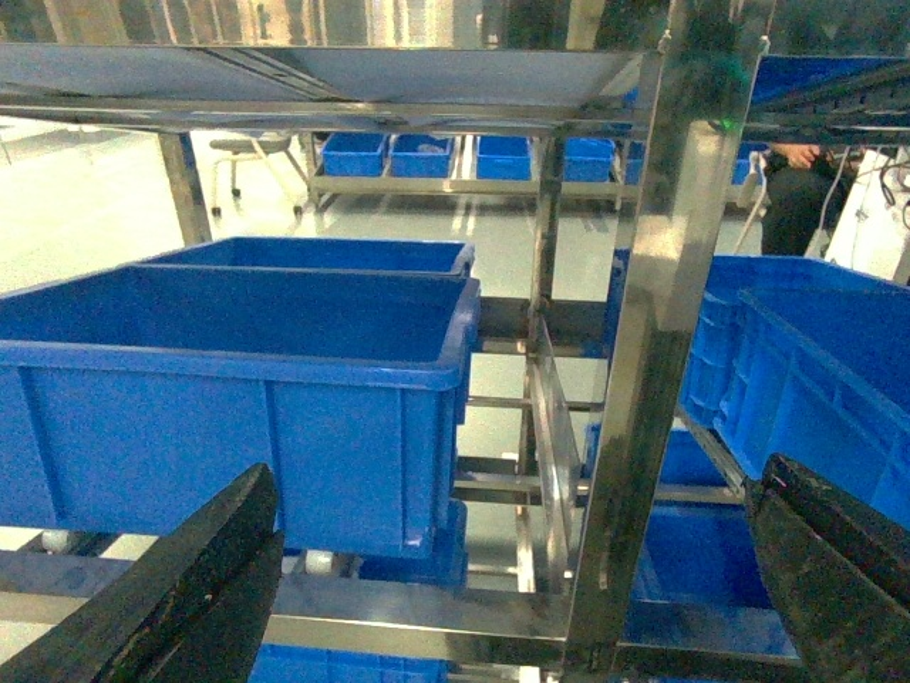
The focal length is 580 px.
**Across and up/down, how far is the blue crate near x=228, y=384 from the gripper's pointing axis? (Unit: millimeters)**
It's 182 mm left and 159 mm down.

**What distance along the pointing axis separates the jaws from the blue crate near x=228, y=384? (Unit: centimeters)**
Around 27.3 cm to go.

